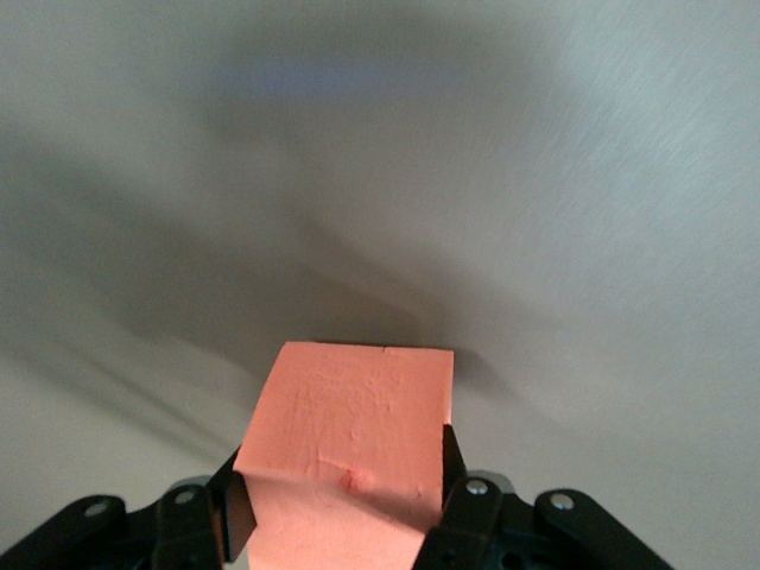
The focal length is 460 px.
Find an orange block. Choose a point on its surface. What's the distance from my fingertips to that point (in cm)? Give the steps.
Where the fingertips would meet: at (352, 454), depth ≈ 16.4 cm
Orange block: at (339, 462), depth ≈ 13.1 cm
Ahead = object depth - fingertip depth = 13.1 - 16.4 = -3.3 cm
Right of the fingertips ≈ -0.2 cm
Down from the fingertips ≈ -0.9 cm
Distance = sqrt(ahead^2 + right^2 + down^2) = sqrt((-3.3)^2 + (-0.2)^2 + (-0.9)^2) = 3.4 cm
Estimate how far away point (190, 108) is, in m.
0.16
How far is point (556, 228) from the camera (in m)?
0.15
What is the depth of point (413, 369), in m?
0.17
